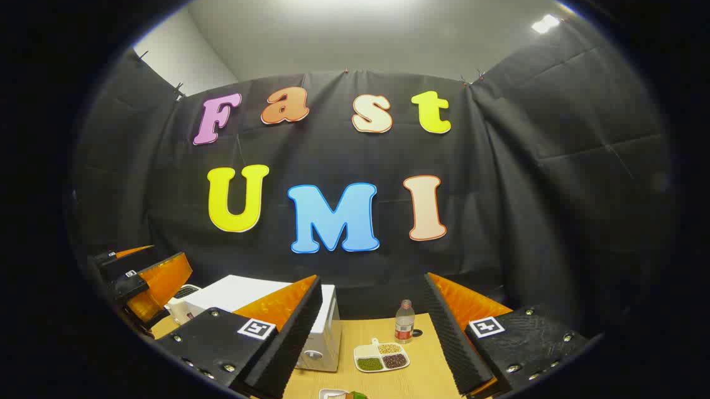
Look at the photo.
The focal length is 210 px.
### What's the depth to pixel [447, 254] in m?
By my estimate, pixel [447, 254] is 0.769 metres from the camera.

### How far off is pixel [405, 318] from whoever took this picture in m?
The distance between the lens and pixel [405, 318] is 0.508 metres.

### Can you tell if pixel [356, 102] is more than 2 metres away from the camera?
no

